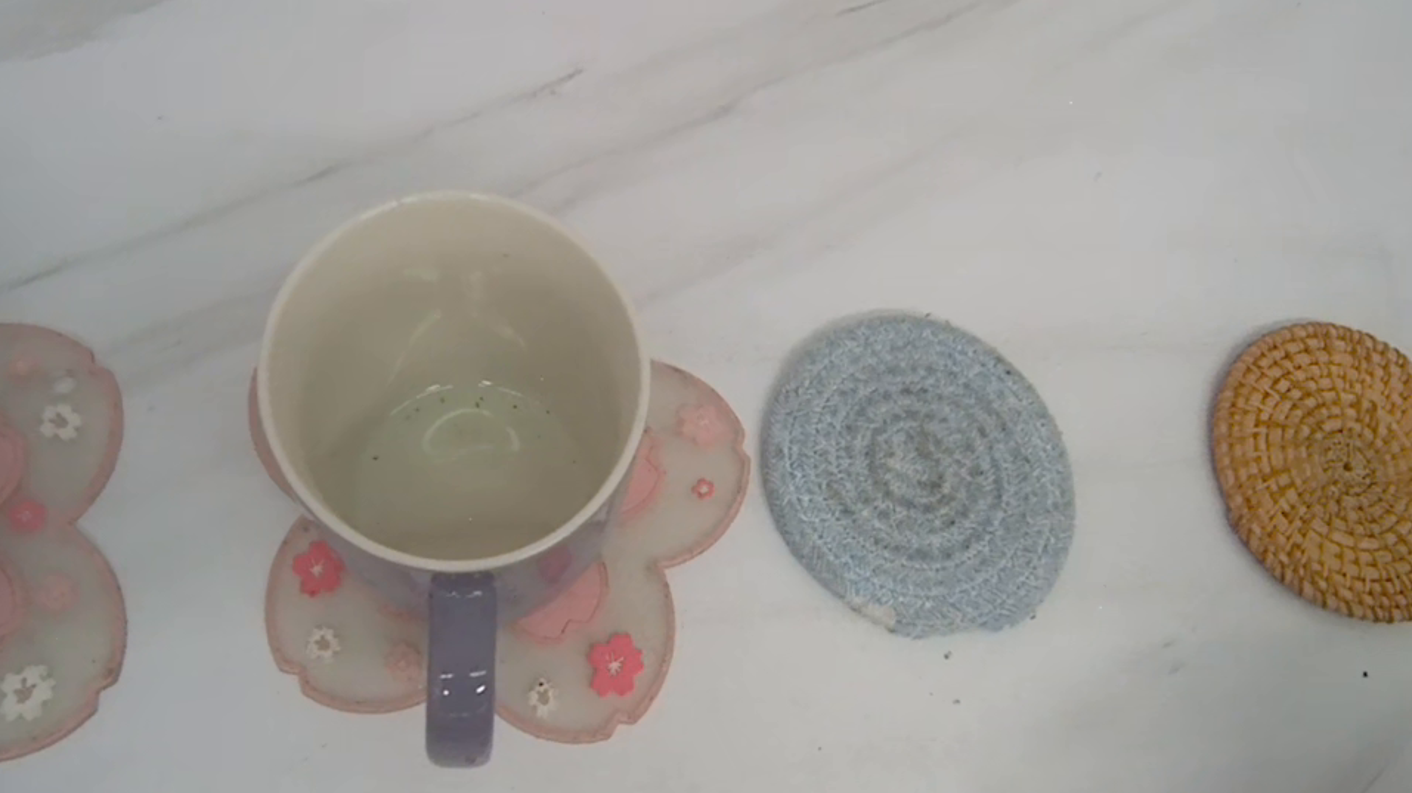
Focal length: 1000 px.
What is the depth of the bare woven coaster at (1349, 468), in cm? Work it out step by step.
Actual size ≈ 10.7 cm
Edge pixels: (1308, 323), (1391, 621)
Apparent size = √((1391 − 1308)² + (621 − 323)²) = 309 px
Depth = focal length × actual size ÷ apparent size = 1000 × 10.7 ÷ 309 = 34.6 cm
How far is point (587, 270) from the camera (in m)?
0.24
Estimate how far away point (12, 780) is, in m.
0.27
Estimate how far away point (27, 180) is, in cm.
31.3
